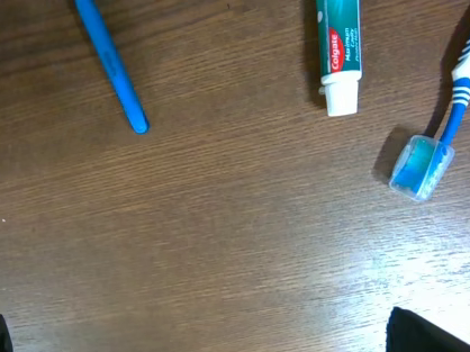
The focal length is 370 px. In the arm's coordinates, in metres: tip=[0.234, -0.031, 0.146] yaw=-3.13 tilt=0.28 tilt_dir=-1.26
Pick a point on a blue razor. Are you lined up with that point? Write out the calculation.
Blue razor: pixel (116, 72)
Spot straight below the gripper: (205, 216)
Offset right in the picture ≈ -0.055 m
Offset up in the picture ≈ 0.093 m
Picture right, in the arm's axes = (cos(yaw), sin(yaw)) = (cos(-3.13), sin(-3.13)) = (-1.000, -0.012)
Picture up, in the arm's axes = (-sin(yaw), cos(yaw)) = (0.012, -1.000)
Move = offset right × picture right + offset up × picture up = -0.055 × (-1.000, -0.012) + 0.093 × (0.012, -1.000) = (0.056, -0.092) m
Goal = tip + move = (0.234, -0.031) + (0.056, -0.092) = (0.290, -0.123) m
Length of the move = √(0.056² + (-0.092)²) = 0.108 m
Lined up (within 0.02 m)? 0.108 ≥ 0.02, so no
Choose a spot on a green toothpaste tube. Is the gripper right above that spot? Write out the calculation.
Green toothpaste tube: pixel (336, 65)
Spot straight below the gripper: (205, 216)
Offset right in the picture ≈ 0.074 m
Offset up in the picture ≈ 0.093 m
Picture right, in the arm's axes = (cos(yaw), sin(yaw)) = (cos(-3.13), sin(-3.13)) = (-1.000, -0.012)
Picture up, in the arm's axes = (-sin(yaw), cos(yaw)) = (0.012, -1.000)
Move = offset right × picture right + offset up × picture up = 0.074 × (-1.000, -0.012) + 0.093 × (0.012, -1.000) = (-0.073, -0.094) m
Goal = tip + move = (0.234, -0.031) + (-0.073, -0.094) = (0.161, -0.125) m
Length of the move = √((-0.073)² + (-0.094)²) = 0.119 m
Lined up (within 0.02 m)? 0.119 ≥ 0.02, so no
